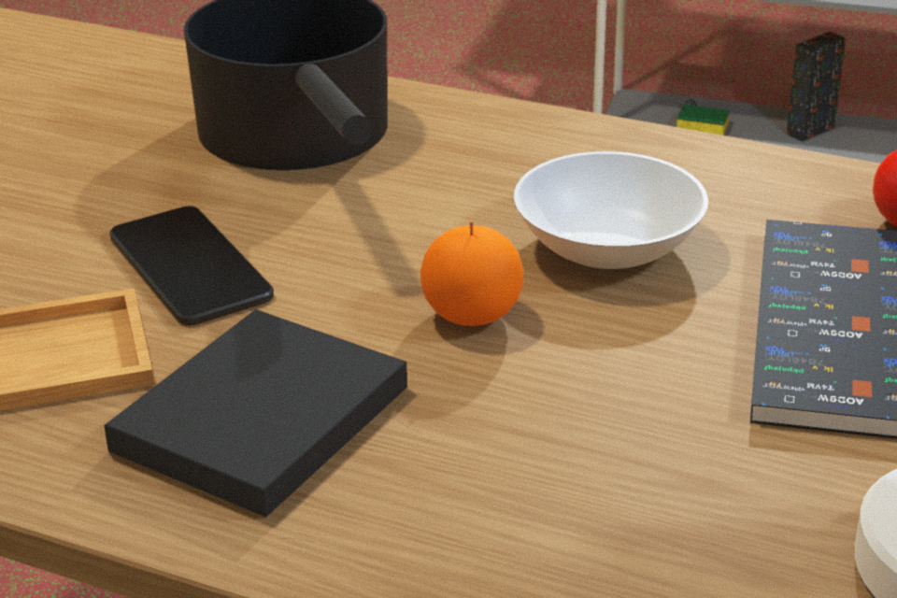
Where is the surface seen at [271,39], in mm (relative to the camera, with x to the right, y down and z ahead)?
(-158, -231, 1456)

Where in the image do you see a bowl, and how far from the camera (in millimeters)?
(610, 207), 1269 millimeters

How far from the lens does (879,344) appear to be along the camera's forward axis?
3.592 ft

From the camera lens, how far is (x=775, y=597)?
0.911 metres

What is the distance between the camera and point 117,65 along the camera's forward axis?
1.526 metres

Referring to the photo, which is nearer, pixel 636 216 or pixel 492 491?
pixel 492 491

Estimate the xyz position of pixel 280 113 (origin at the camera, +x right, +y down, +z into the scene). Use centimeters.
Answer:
(-13.5, -15.0, 131.7)

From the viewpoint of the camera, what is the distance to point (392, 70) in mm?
3248

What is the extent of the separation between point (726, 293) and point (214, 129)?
0.453 metres

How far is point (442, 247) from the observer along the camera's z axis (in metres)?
1.119

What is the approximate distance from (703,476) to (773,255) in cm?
25.1

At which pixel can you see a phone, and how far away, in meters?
(191, 265), 1.205 meters

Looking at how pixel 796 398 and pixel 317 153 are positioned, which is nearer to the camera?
pixel 796 398

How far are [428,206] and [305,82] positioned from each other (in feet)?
0.450

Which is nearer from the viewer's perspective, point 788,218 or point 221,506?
point 221,506

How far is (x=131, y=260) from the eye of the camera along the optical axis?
1216mm

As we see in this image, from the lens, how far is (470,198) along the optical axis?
4.272 feet

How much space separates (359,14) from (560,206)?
290 mm

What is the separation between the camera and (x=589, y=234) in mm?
1243
